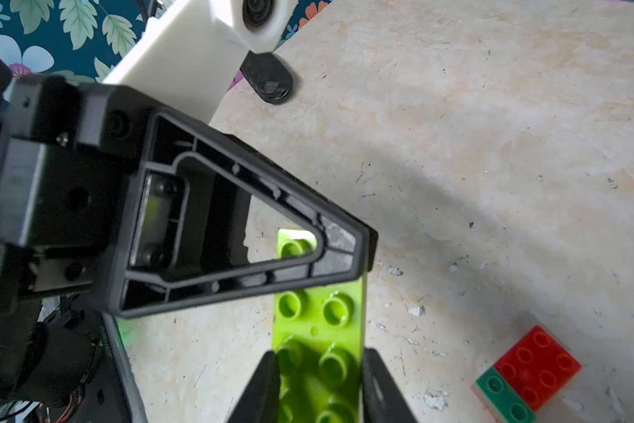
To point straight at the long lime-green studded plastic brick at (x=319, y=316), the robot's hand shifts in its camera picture up.
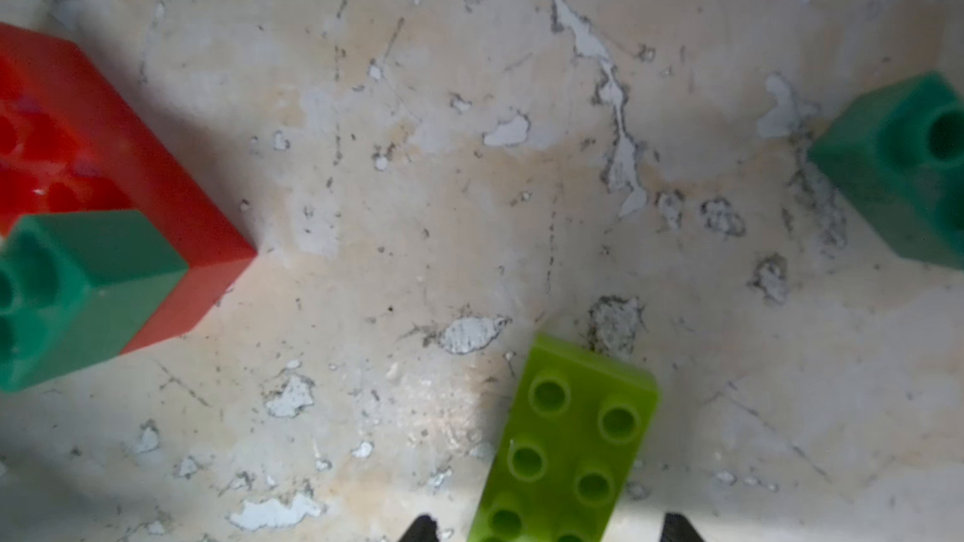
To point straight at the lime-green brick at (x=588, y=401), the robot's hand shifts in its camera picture up.
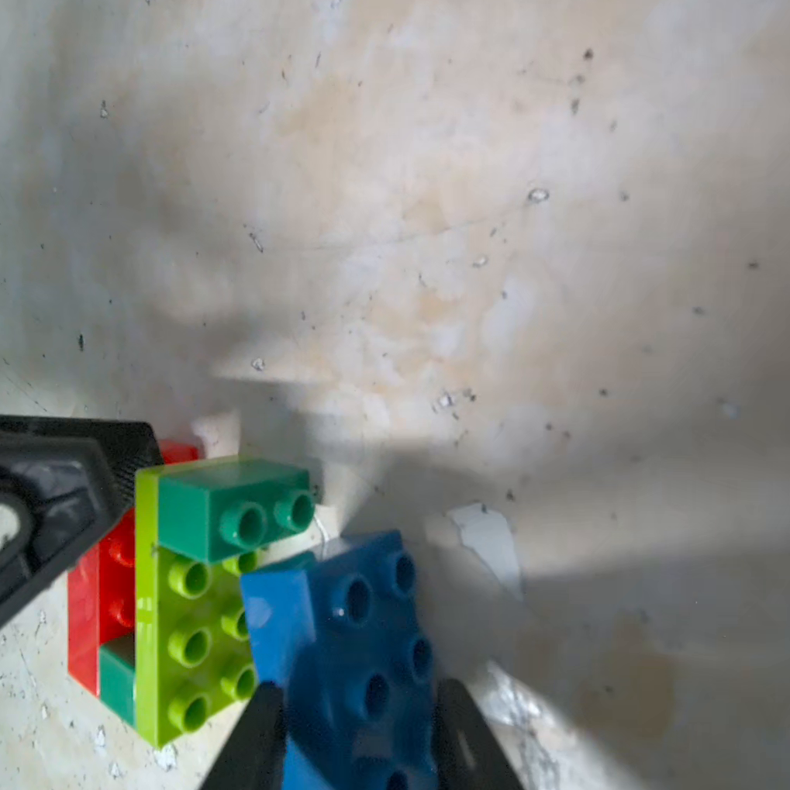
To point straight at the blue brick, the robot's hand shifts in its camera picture up.
